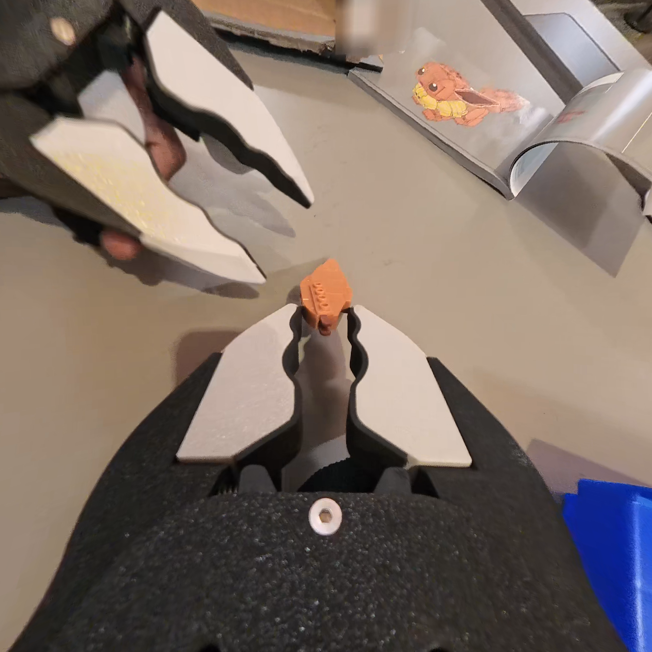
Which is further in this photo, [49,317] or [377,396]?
[49,317]

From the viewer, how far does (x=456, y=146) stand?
0.813 ft

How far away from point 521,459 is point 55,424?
20.8cm

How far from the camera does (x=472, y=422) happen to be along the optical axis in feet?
0.239

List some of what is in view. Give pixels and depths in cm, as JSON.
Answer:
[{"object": "open instruction booklet", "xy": [494, 112], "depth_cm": 27.2}]

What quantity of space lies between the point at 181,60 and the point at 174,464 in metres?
0.153

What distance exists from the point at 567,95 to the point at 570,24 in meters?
0.155

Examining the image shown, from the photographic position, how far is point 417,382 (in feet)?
0.278

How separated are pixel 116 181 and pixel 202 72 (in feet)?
0.203

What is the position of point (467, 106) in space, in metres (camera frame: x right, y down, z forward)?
(0.140, -0.216, 0.270)

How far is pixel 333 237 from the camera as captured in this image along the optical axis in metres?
0.208

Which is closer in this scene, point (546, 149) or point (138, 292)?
point (138, 292)

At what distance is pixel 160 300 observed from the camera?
6.85 inches

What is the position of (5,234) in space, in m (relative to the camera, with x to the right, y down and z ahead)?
(-0.202, -0.058, 0.172)

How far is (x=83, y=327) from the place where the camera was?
0.163 metres

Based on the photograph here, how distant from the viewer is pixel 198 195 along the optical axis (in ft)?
0.661

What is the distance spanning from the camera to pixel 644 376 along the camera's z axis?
21.0cm

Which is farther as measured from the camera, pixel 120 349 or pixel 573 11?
pixel 573 11
